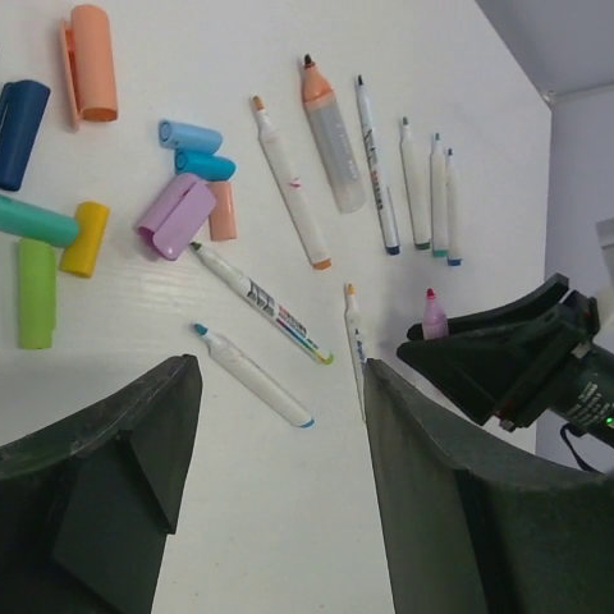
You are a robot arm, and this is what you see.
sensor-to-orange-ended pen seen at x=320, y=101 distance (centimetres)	31
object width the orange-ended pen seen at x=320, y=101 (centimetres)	2
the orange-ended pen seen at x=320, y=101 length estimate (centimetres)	10
